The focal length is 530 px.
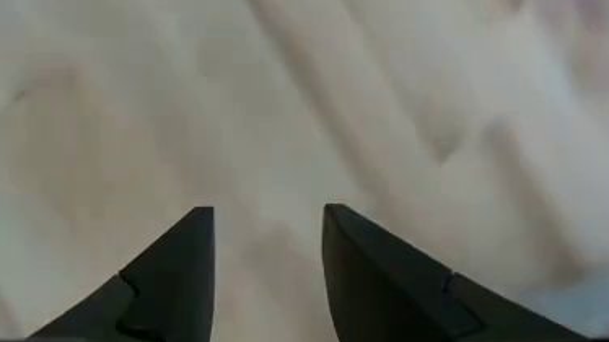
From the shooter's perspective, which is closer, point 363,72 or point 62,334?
point 62,334

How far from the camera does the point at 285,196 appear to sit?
0.298m

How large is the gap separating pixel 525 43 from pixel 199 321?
0.305m

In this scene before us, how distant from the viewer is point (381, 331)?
85mm

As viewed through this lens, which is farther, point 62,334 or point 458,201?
point 458,201

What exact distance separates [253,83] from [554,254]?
21.6 centimetres

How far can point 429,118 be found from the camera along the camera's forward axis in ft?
1.042

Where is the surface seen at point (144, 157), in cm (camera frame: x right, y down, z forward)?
(-8.5, -0.7, 27.2)

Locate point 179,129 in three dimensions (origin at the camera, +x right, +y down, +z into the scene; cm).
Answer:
(-6.6, -2.2, 27.6)

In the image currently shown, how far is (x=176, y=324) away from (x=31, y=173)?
0.724 feet

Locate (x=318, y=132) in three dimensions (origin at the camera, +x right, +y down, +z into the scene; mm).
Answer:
(7, -21, 299)

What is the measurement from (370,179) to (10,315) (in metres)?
0.206

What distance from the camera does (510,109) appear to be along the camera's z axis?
332 mm

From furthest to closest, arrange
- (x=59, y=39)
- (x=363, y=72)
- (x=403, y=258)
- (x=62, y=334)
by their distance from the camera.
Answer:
1. (x=363, y=72)
2. (x=59, y=39)
3. (x=403, y=258)
4. (x=62, y=334)

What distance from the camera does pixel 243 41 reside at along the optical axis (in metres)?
0.280

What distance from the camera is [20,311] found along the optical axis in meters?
0.256

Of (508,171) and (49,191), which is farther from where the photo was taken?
(508,171)

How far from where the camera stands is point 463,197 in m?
0.330

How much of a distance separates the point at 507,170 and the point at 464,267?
0.209 ft

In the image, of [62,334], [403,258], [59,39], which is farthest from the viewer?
[59,39]

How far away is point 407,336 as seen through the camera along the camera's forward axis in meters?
0.076

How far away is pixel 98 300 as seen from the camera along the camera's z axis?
6.6cm
